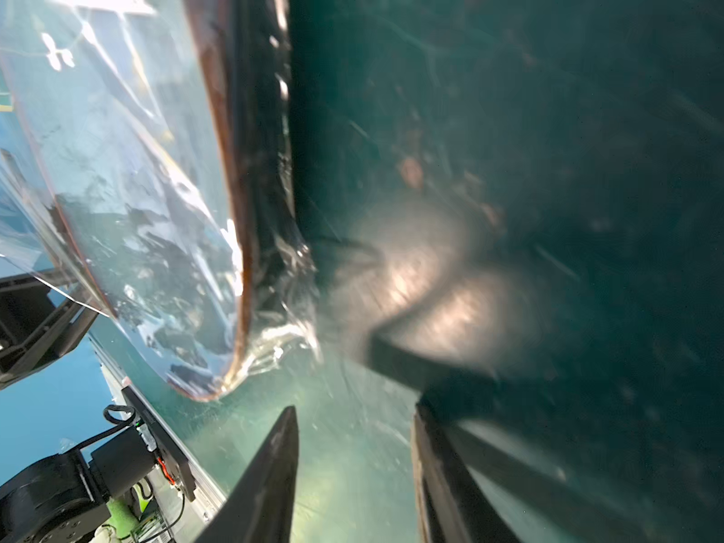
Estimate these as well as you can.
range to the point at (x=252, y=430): 19 centimetres
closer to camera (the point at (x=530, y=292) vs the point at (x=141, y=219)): the point at (x=530, y=292)
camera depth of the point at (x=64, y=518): 32 centimetres
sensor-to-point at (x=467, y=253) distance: 7 centimetres
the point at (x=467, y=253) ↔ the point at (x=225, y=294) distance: 7 centimetres
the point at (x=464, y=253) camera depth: 7 centimetres
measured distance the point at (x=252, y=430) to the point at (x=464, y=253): 17 centimetres
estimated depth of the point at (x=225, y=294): 9 centimetres
